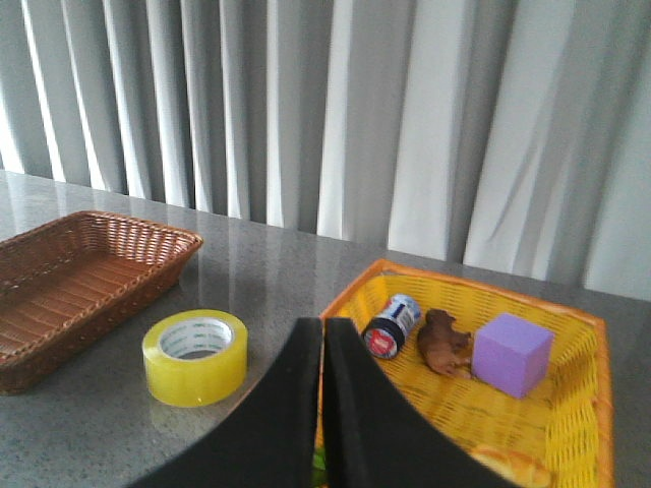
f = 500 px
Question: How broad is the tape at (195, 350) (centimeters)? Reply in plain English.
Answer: The tape at (195, 350) is approximately 10.8 cm in width.

